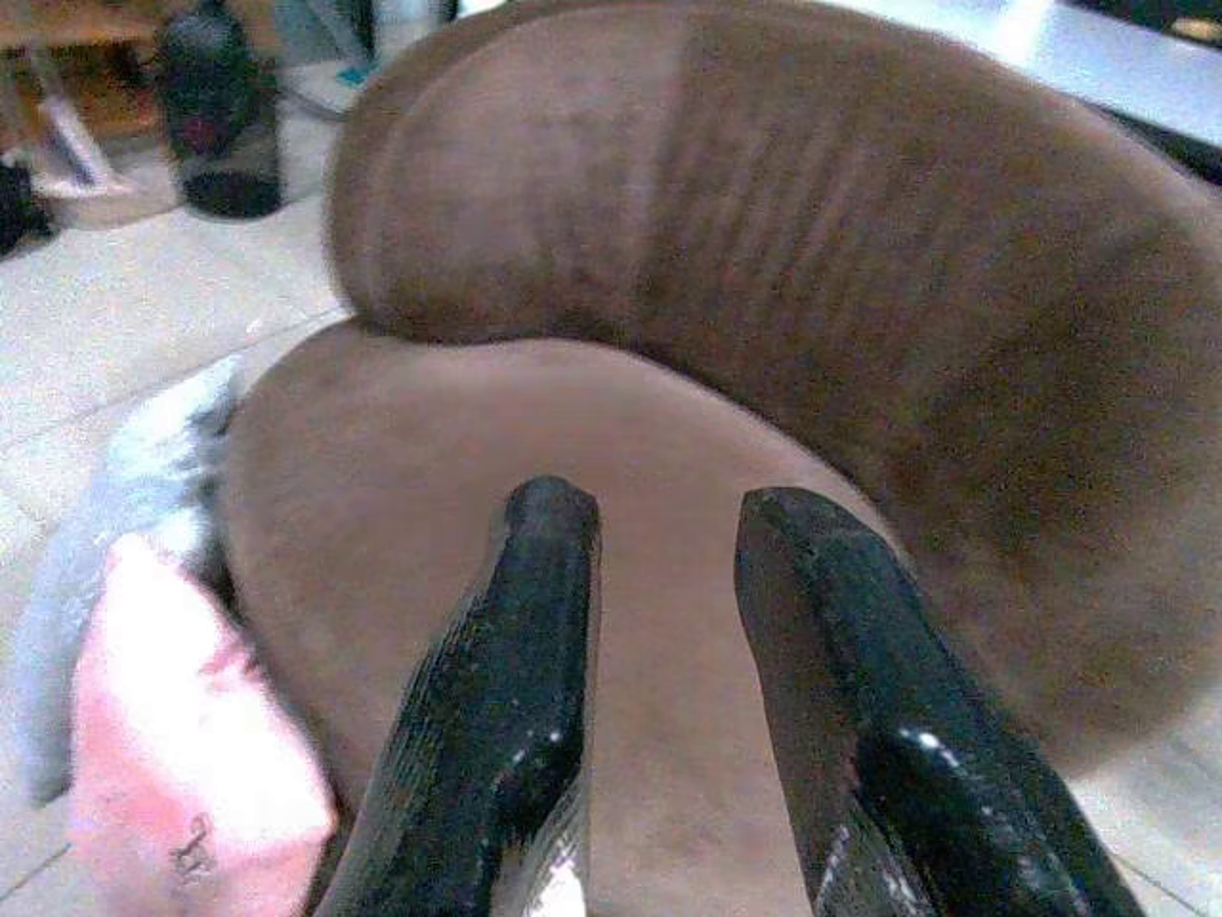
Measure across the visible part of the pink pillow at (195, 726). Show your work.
True span ≈ 15.5 cm
Edge pixels: (75, 726), (294, 726)
Span in pixels = 294 - 75 = 219 px
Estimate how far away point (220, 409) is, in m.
0.710
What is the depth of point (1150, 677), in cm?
47.5
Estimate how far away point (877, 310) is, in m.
0.695
